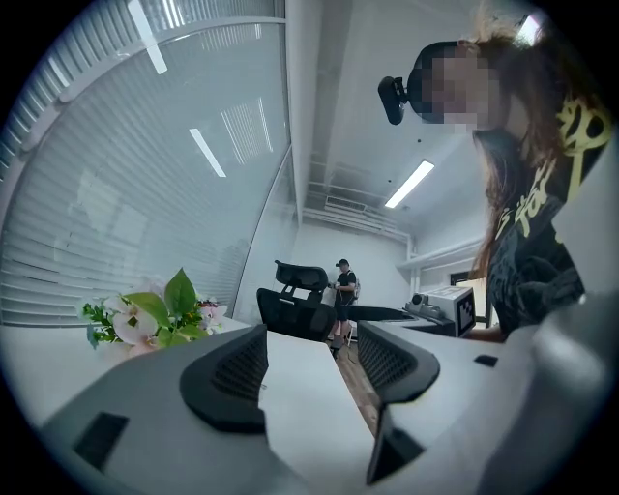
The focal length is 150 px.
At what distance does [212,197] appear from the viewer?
529 millimetres

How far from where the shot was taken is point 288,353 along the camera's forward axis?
1.478ft

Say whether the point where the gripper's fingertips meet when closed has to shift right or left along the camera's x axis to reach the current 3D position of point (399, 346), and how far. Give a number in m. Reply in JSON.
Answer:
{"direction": "right", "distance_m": 0.031}

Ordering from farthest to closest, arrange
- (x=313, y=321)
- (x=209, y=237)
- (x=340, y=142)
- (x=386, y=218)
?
(x=386, y=218)
(x=340, y=142)
(x=313, y=321)
(x=209, y=237)

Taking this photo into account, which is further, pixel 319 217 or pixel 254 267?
pixel 319 217

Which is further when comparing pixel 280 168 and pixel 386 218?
pixel 386 218

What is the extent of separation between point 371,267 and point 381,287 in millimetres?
535

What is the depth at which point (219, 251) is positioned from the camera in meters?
0.663

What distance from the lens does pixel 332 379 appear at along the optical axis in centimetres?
32.5

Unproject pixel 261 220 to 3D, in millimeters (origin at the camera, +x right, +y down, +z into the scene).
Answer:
(-377, -226, 1095)

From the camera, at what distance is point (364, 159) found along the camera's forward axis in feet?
7.617

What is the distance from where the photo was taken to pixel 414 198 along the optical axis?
2.643 m

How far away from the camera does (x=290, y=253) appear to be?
2.984 meters

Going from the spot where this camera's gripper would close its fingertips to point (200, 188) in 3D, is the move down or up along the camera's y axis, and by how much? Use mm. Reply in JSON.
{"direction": "up", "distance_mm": 286}

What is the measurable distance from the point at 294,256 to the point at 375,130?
283.2cm

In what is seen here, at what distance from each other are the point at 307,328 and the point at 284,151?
1479 millimetres

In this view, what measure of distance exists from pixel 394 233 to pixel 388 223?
281 millimetres

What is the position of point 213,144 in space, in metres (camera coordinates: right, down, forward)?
(-0.373, -0.407, 0.429)

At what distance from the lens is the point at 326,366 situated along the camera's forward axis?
15.69 inches

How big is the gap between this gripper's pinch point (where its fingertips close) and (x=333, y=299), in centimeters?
295.7

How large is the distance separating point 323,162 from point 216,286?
9.191 ft

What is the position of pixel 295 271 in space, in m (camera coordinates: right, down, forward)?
(-0.083, 0.123, 0.828)

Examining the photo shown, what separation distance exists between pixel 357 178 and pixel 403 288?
2.832m

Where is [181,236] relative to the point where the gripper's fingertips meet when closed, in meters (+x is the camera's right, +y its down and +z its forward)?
(-0.460, -0.101, 0.305)

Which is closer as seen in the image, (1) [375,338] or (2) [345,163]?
(1) [375,338]

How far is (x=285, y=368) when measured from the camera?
0.340m

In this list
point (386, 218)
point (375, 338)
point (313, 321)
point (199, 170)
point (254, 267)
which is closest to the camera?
point (375, 338)
